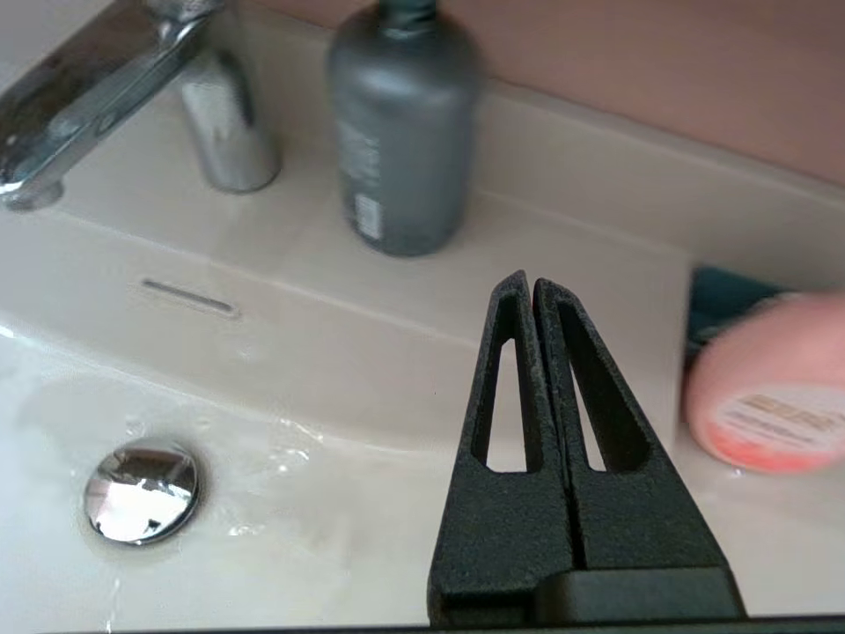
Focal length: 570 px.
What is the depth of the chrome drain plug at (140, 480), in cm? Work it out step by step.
Actual span ~ 6.9 cm
Edge pixels: (128, 444), (161, 540)
Apparent span = sqrt((161 - 128)**2 + (540 - 444)**2) = 102 px
Depth = focal length * actual span / apparent span = 570 * 6.9 / 102 = 38.6 cm
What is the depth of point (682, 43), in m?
0.283
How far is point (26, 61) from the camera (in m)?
0.399
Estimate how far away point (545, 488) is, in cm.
7.9
